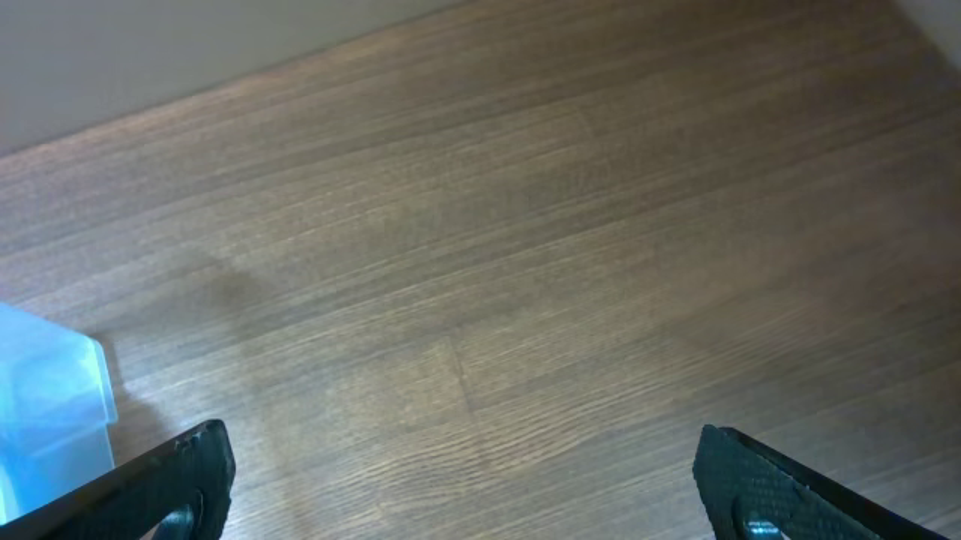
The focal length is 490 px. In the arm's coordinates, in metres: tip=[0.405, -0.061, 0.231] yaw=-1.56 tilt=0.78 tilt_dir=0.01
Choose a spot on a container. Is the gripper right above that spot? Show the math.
Container: at (57, 410)
Going straight down, the gripper lands at: (477, 445)
Offset right in the image ≈ -0.242 m
Offset up in the image ≈ 0.017 m
Image right, in the arm's axes = (cos(yaw), sin(yaw)) = (cos(-1.56), sin(-1.56)) = (0.011, -1.000)
Image up, in the arm's axes = (-sin(yaw), cos(yaw)) = (1.000, 0.011)
Move = offset right * image right + offset up * image up = -0.242 * (0.011, -1.000) + 0.017 * (1.000, 0.011) = (0.014, 0.242) m
Goal = tip + move = (0.405, -0.061) + (0.014, 0.242) = (0.419, 0.181) m
Length of the move = sqrt(0.014^2 + 0.242^2) = 0.242 m
Lined up (within 0.02 m)? 0.242 >= 0.02, so no
